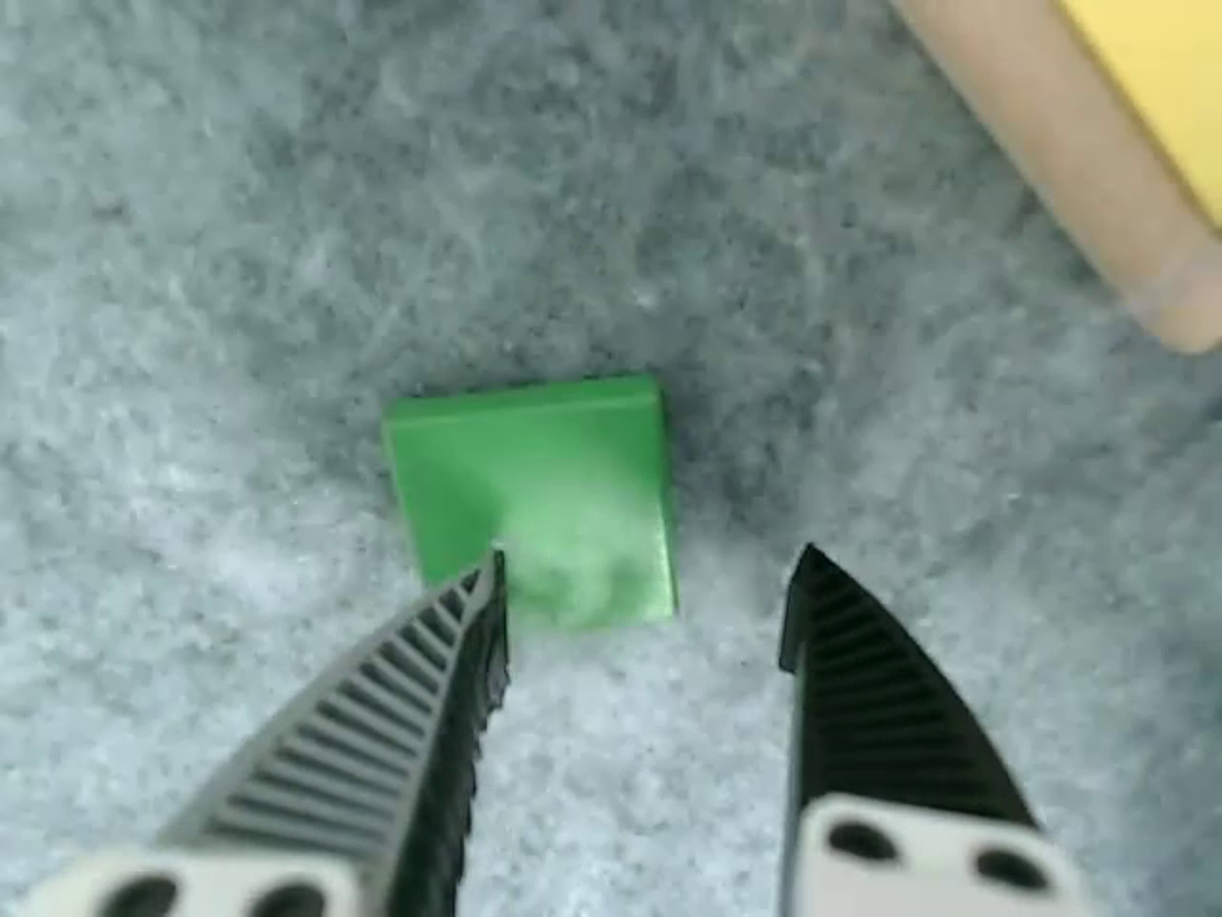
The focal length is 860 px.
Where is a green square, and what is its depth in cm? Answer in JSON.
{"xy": [545, 472], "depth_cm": 11.8}
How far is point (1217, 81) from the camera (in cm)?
9.4
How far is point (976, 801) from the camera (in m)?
0.080
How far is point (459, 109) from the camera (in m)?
0.104
